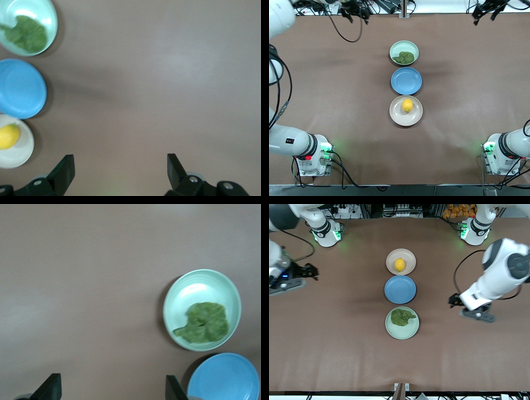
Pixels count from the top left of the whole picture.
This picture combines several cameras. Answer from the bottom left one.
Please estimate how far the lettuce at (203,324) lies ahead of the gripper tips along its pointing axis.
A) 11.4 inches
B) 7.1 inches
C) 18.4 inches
A

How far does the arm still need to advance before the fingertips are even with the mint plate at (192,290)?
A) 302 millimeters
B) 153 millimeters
A

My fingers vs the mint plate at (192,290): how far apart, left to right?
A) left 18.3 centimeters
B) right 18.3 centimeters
B

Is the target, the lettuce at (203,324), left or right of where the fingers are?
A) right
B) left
A

